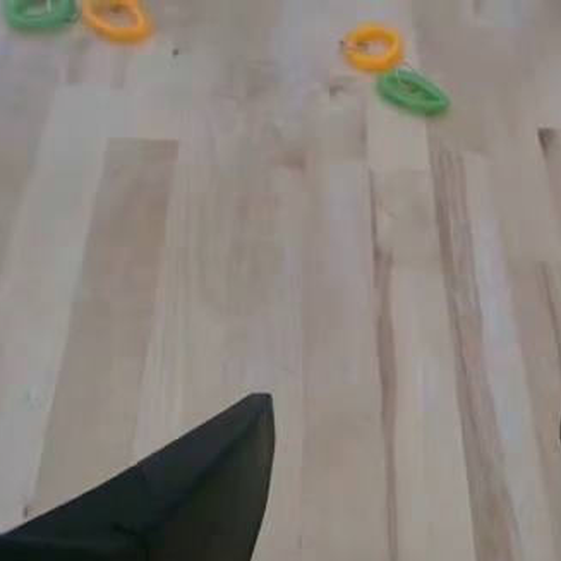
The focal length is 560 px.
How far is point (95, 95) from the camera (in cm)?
40.9
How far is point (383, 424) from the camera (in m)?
0.324
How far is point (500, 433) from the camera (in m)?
0.330
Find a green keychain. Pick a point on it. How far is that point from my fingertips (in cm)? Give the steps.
Where the fingertips would meet: at (412, 411), depth ≈ 11.0 cm
Green keychain: at (409, 91), depth ≈ 44.6 cm
Ahead = object depth - fingertip depth = 44.6 - 11.0 = 33.6 cm
Right of the fingertips ≈ 2.9 cm
Down from the fingertips ≈ -19.9 cm
Straight-line distance = √(ahead² + right² + down²) = √(33.6² + 2.9² + (-19.9)²) = 39.2 cm
